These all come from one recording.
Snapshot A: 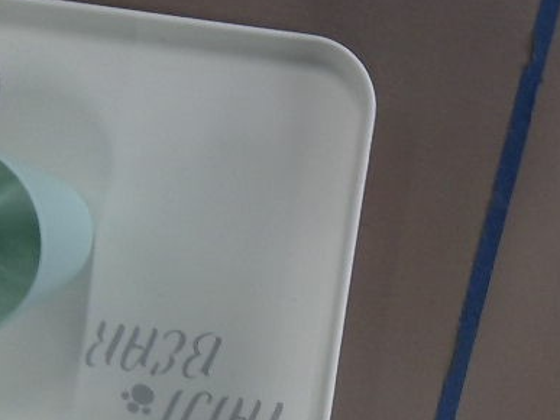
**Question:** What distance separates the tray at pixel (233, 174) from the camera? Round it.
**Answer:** Depth: 0.33m.

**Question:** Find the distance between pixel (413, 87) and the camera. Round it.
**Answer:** About 0.33m.

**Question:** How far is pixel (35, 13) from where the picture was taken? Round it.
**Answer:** Somewhere near 0.34m.

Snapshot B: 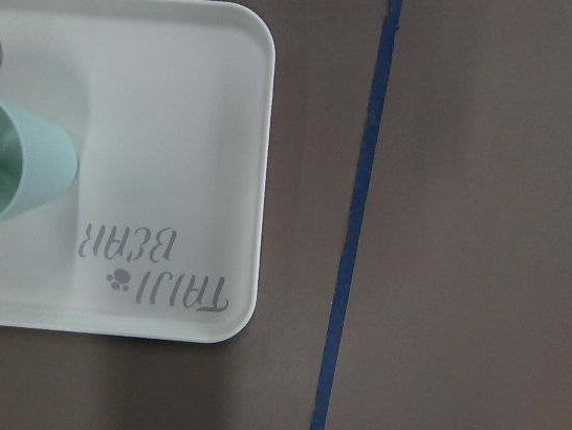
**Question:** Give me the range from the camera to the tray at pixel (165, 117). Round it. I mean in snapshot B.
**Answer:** Approximately 0.33m.

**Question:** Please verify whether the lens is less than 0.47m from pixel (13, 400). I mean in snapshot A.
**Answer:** yes

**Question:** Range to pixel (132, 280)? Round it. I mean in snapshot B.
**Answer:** Its depth is about 0.34m.

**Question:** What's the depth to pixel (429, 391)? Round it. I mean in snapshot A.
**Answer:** It's 0.33m away.

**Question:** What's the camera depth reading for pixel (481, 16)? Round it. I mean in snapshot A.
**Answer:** I'd estimate 0.33m.

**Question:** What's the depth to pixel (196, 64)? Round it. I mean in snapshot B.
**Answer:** The camera is 0.32m from pixel (196, 64).

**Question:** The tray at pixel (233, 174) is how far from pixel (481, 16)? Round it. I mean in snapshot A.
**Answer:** I get 0.14m.

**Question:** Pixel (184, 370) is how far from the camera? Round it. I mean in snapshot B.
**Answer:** The camera is 0.34m from pixel (184, 370).

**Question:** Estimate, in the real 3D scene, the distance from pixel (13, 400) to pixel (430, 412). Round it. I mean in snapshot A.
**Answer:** Close to 0.21m.

